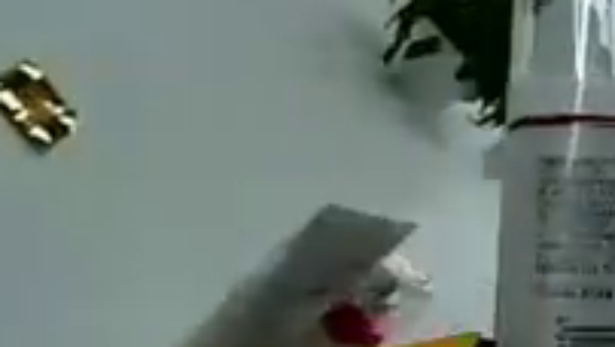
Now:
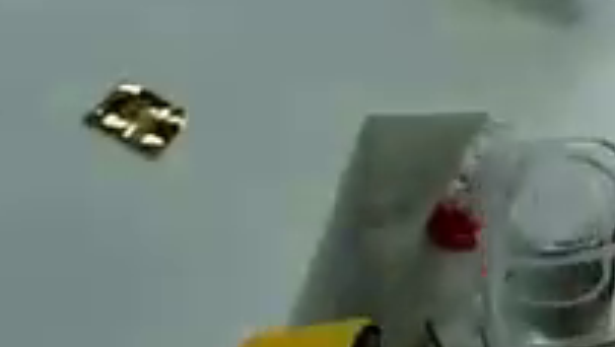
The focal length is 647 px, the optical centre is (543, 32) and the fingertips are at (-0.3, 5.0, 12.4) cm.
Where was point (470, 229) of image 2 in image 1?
[369, 325]
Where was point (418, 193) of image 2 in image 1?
[336, 283]
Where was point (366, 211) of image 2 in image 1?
[285, 289]
